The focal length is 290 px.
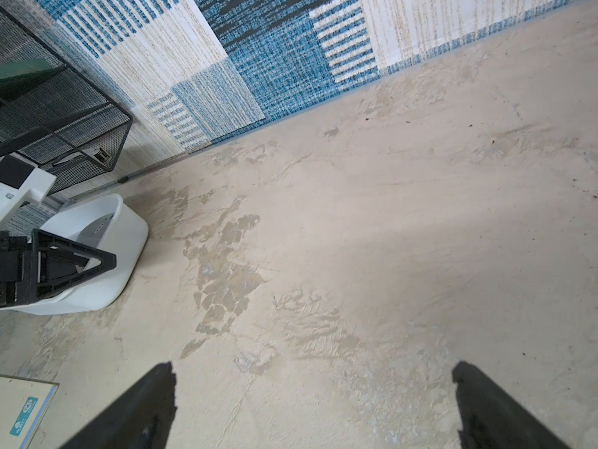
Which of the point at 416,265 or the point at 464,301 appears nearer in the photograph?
the point at 464,301

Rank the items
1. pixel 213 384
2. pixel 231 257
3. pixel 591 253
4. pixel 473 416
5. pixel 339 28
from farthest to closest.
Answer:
pixel 339 28, pixel 231 257, pixel 213 384, pixel 591 253, pixel 473 416

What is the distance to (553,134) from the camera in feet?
0.835

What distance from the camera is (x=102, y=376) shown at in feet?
1.223

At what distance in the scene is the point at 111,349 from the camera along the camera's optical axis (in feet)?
1.283

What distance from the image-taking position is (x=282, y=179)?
0.410 m

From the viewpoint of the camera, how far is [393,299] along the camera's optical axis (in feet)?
0.820

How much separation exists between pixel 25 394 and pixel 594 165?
69.9cm

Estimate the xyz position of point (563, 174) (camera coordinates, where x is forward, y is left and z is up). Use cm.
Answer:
(23.4, -22.6, 4.0)

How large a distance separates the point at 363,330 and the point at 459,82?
30.6 cm

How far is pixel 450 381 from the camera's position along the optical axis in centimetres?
20.1

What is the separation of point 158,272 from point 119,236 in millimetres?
78

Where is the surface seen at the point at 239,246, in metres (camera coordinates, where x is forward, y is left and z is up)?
(0.380, 0.076, -0.026)

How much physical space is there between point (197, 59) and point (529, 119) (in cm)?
47.1

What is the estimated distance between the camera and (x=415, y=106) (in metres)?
0.361

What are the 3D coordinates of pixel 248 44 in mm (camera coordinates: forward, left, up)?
(448, 78, 261)

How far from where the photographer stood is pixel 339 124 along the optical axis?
41.3 cm

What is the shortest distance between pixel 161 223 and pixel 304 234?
0.945 ft

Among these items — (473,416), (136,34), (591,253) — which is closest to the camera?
(473,416)

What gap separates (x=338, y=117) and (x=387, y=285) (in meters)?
0.259

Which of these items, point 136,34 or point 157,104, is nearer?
point 136,34

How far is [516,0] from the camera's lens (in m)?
0.355

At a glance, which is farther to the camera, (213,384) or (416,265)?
(213,384)
